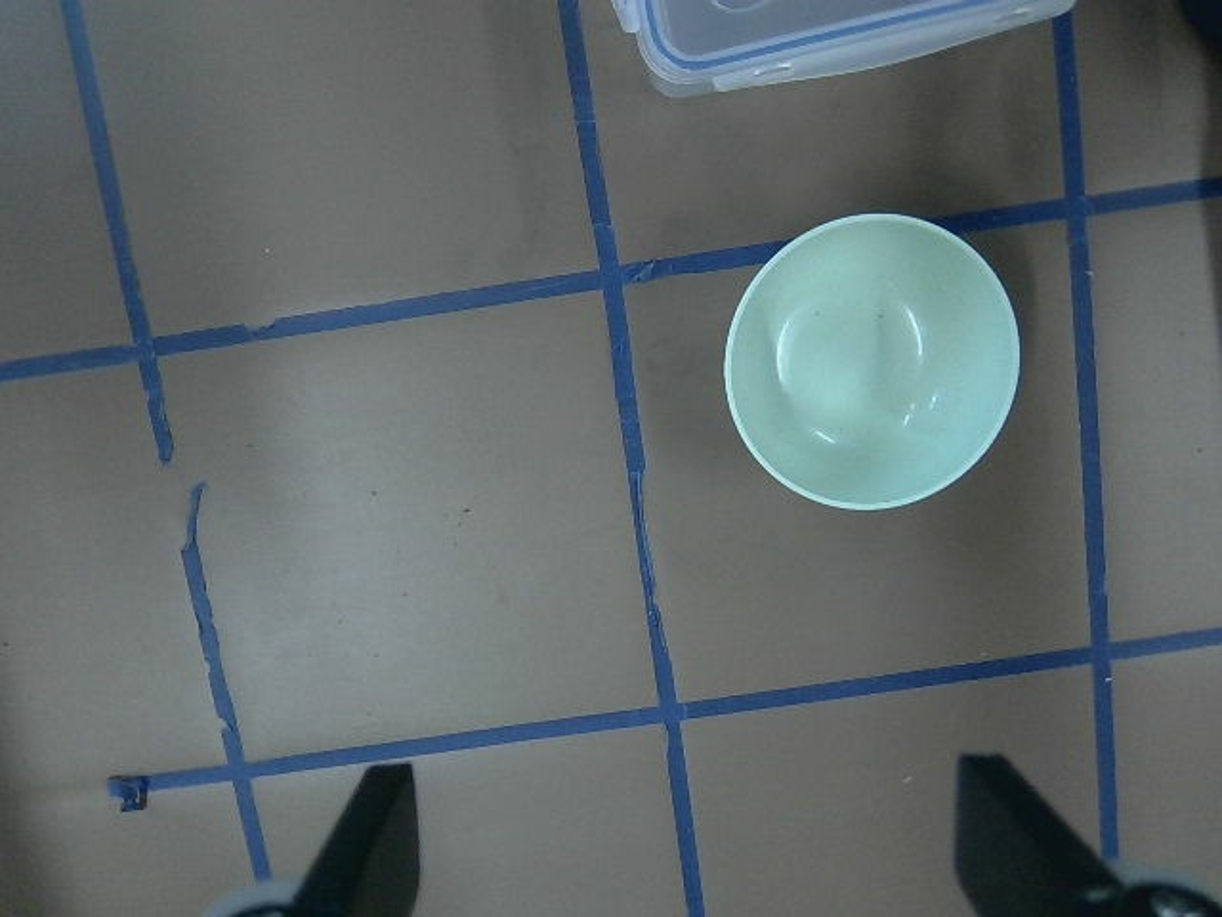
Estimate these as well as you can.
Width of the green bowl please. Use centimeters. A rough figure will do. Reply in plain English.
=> I'd say 13 centimeters.
